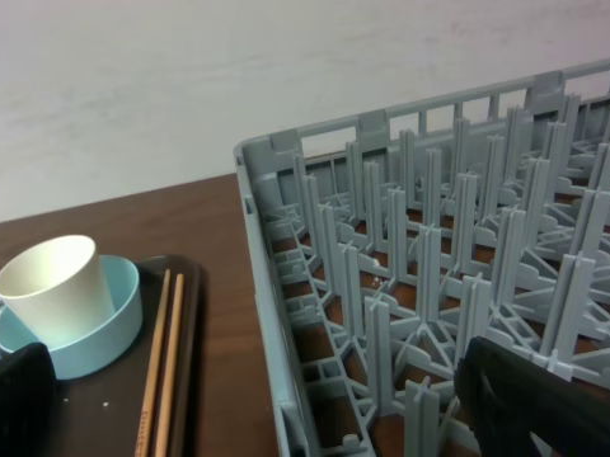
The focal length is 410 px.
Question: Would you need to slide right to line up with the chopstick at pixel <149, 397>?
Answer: nope

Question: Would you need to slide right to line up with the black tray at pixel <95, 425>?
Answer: nope

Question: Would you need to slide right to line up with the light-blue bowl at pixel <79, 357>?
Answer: nope

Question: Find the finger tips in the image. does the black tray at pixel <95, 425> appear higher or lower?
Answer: lower

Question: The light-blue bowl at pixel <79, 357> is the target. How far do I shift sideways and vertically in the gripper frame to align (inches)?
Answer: left by 5.1 inches, down by 5.9 inches

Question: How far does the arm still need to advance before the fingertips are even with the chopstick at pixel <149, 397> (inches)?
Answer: around 5.6 inches

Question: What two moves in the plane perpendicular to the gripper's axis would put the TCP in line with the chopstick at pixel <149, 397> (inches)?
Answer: left by 2.8 inches, down by 6.3 inches

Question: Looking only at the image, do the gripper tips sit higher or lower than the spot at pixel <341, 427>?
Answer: higher

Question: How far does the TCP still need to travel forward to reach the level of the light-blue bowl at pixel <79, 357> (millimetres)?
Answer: around 171 millimetres

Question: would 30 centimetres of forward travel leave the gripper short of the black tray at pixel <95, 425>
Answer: nope

